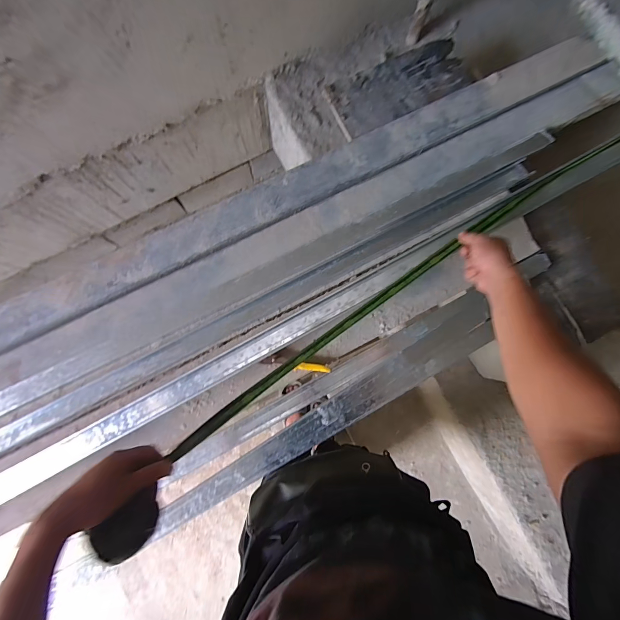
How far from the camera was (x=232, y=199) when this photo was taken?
31.00 inches

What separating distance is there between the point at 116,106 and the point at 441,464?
157.6 centimetres

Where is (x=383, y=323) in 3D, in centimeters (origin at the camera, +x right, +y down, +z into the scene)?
(17.9, 3.3, 77.0)

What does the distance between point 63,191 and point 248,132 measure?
2.371 feet

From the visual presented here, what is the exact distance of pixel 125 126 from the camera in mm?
1004

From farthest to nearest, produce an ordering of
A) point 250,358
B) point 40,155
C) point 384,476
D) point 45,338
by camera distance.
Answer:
point 40,155, point 45,338, point 250,358, point 384,476

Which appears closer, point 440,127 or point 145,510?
point 145,510

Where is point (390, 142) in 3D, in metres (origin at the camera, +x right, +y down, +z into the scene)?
(0.206, -0.431, 0.818)

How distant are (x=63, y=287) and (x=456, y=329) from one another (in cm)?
95.8

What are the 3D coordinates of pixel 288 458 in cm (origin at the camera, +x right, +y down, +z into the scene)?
(-5.1, 35.8, 77.0)

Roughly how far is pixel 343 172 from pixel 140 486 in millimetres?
768

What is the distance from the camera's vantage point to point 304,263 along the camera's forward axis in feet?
2.545

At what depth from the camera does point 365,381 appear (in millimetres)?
773

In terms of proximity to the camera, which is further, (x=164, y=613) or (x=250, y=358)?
(x=164, y=613)

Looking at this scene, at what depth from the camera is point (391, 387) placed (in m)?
0.794

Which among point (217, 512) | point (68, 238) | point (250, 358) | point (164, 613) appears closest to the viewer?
point (250, 358)

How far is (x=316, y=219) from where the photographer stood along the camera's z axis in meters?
0.800

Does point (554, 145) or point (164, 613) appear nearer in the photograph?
point (554, 145)

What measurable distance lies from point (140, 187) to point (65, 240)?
0.433 meters

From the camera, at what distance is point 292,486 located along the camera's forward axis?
50.3 centimetres

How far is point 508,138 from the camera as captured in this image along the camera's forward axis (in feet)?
2.705

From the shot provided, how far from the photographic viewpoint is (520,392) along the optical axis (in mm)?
386

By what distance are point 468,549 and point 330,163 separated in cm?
82.1
